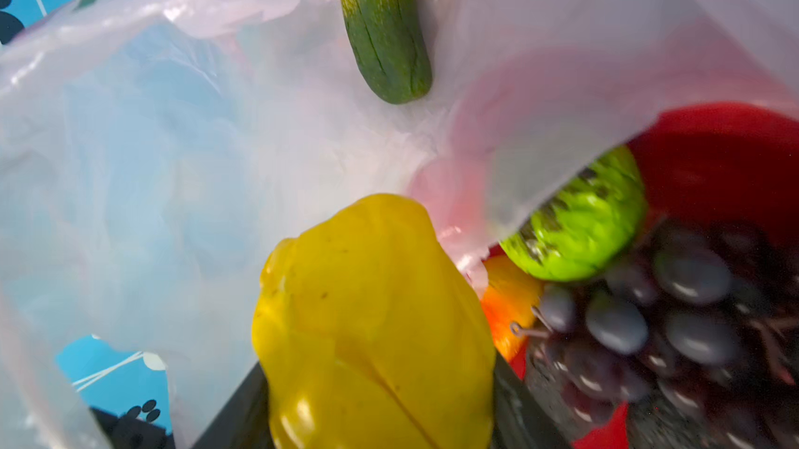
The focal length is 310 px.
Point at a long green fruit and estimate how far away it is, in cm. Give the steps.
Position in the image: (386, 35)
Edge pixels: (348, 39), (419, 24)
Span in the image = sqrt((419 - 348)**2 + (39 - 24)**2) = 73 px
Physical span ~ 4.5 cm
Distance from the camera = focal length * physical span / span in the image = 310 * 4.5 / 73 = 19.1 cm
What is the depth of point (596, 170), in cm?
12.0
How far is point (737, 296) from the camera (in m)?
0.096
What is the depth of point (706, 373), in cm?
10.2
